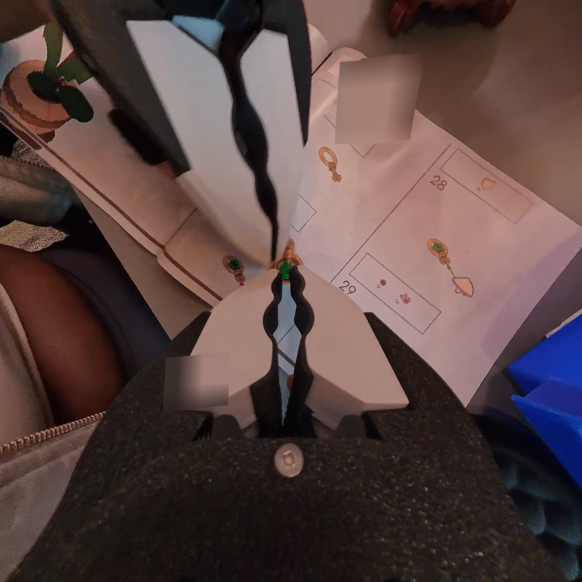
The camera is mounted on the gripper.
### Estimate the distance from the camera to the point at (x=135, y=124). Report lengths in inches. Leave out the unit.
4.0

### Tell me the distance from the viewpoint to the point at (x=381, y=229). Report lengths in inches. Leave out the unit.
5.9

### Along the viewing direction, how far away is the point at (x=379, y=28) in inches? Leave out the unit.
6.4

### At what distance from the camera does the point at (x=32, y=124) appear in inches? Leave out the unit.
6.7

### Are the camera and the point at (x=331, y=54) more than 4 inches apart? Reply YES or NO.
YES

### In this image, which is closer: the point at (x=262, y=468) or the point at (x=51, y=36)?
point at (x=262, y=468)

